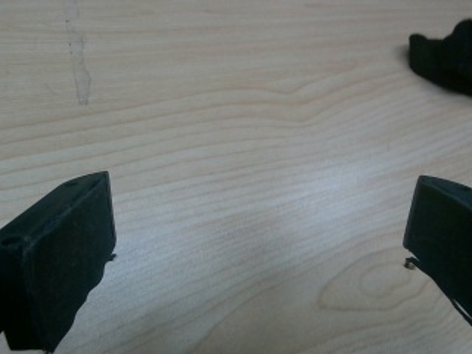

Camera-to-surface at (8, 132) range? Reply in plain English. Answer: The estimated depth of the surface at (8, 132) from the camera is 16.0 cm.
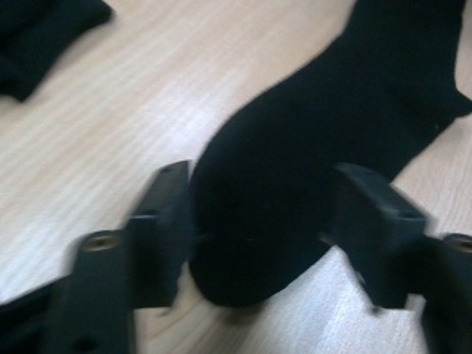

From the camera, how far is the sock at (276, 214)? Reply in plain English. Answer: The z-distance from the camera to the sock at (276, 214) is 13.9 cm.
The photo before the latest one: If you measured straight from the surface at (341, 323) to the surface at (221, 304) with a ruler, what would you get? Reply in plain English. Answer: In the real scene, the surface at (341, 323) and the surface at (221, 304) are separated by 4.6 cm, point to point.
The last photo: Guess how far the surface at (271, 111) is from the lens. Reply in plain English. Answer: The surface at (271, 111) has a depth from the camera of 16.6 cm.
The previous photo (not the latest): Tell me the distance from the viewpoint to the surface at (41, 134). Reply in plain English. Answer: The depth of the surface at (41, 134) is 16.2 cm.
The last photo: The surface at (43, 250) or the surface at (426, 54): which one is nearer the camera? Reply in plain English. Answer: Between the surface at (43, 250) and the surface at (426, 54), the one that comes first in depth is the surface at (43, 250).
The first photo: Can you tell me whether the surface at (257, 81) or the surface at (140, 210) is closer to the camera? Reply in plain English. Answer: Of the surface at (140, 210) and the surface at (257, 81), the one nearer the lens is the surface at (140, 210).
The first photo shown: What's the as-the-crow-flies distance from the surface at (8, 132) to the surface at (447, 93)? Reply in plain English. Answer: Between the surface at (8, 132) and the surface at (447, 93), the distance is 27.2 cm.
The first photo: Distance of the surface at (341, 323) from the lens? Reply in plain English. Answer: Along the camera's viewing axis, the surface at (341, 323) is 12.1 cm out.
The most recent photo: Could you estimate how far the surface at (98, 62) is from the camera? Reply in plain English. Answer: The range from the camera to the surface at (98, 62) is 17.1 cm.
